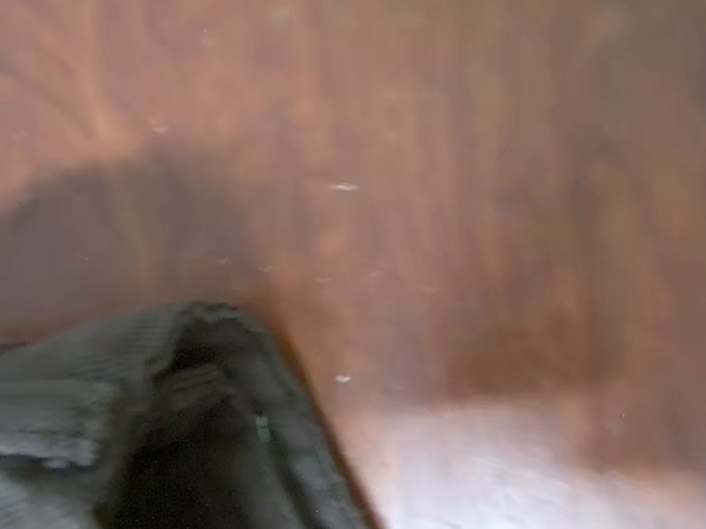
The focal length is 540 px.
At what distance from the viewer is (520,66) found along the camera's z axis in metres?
0.105

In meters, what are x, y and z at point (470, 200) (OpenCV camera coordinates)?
(0.025, -0.012, 0.111)

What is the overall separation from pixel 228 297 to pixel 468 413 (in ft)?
0.211

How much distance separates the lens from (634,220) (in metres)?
0.098

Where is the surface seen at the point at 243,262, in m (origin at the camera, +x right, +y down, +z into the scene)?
(-0.025, 0.001, 0.135)

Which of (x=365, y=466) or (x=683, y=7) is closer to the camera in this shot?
(x=683, y=7)

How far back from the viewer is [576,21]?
10.0 cm

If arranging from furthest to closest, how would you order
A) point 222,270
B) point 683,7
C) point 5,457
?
point 222,270, point 5,457, point 683,7

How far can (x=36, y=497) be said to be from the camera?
0.355 feet

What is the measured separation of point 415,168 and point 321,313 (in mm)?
38

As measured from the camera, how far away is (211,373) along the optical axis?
0.132 metres

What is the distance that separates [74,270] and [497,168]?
0.116 m

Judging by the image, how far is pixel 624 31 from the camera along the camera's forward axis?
0.097m

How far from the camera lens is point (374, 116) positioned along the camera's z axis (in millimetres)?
118

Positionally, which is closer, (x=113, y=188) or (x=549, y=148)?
(x=549, y=148)

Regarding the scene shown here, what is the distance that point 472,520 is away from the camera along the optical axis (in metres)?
0.117

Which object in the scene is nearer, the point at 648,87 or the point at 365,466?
the point at 648,87

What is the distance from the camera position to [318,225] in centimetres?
12.6

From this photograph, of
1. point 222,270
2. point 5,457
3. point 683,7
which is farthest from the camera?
point 222,270

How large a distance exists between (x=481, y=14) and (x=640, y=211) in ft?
0.152

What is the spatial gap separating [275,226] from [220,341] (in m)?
0.028

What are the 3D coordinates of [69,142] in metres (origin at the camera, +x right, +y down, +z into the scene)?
(-0.070, -0.027, 0.154)
